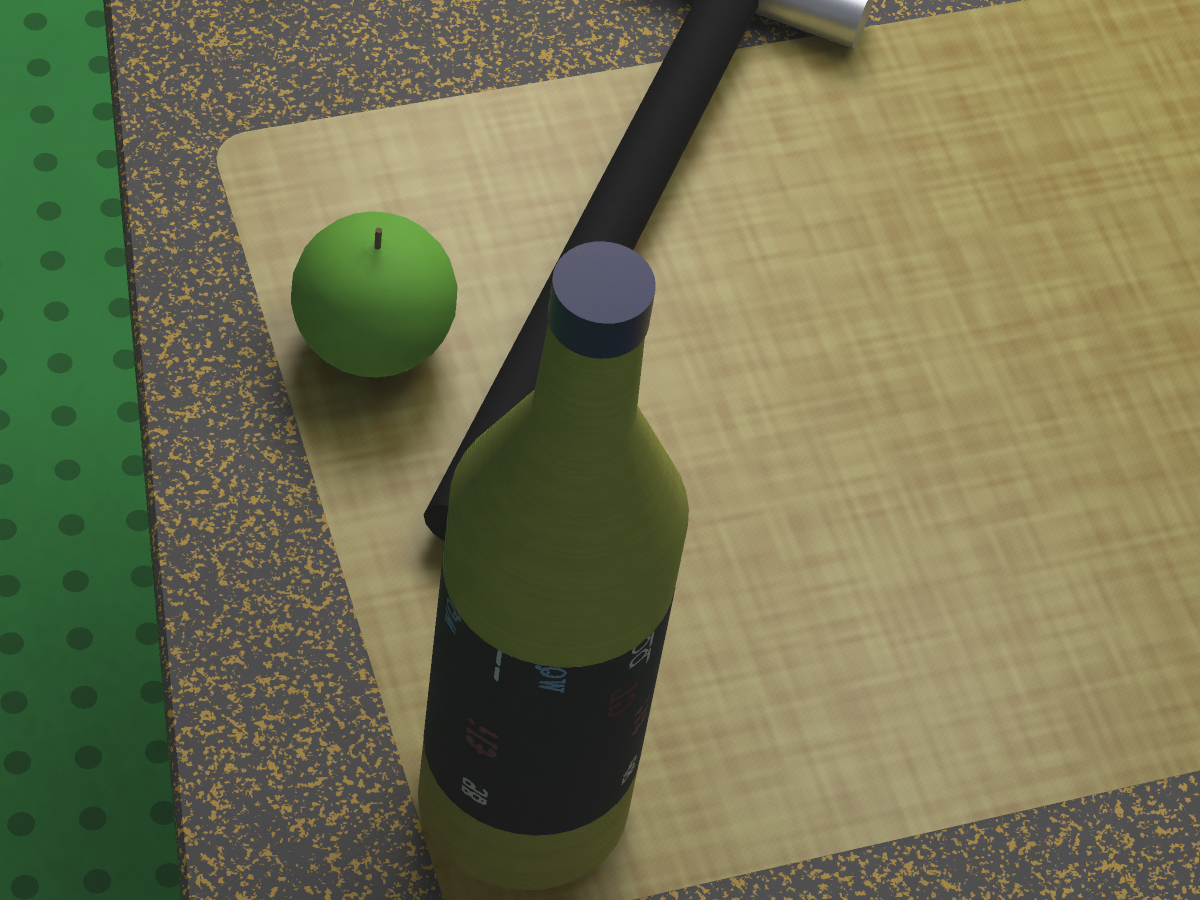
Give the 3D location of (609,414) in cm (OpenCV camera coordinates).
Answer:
(0.3, -1.1, 105.9)

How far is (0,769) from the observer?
1955mm

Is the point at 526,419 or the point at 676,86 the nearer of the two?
the point at 526,419

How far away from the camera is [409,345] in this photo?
1.341 meters

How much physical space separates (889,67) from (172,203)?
1.009ft

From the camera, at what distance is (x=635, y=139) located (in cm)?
142.4

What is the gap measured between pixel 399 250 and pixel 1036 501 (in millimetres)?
263

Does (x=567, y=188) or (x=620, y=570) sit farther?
(x=567, y=188)

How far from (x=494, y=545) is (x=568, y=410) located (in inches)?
2.49

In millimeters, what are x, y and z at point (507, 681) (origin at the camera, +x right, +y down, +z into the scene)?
(-30, 74, 1144)

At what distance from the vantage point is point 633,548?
1.098 meters

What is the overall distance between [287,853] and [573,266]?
31.2 centimetres

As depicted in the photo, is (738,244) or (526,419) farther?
(738,244)

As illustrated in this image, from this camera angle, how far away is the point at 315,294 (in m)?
1.337

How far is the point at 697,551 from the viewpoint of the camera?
134.2cm

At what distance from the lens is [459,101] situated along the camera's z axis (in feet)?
4.786

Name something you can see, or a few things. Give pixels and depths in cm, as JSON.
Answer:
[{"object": "bottle", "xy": [554, 598], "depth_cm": 110.0}]

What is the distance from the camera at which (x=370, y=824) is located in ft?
4.142
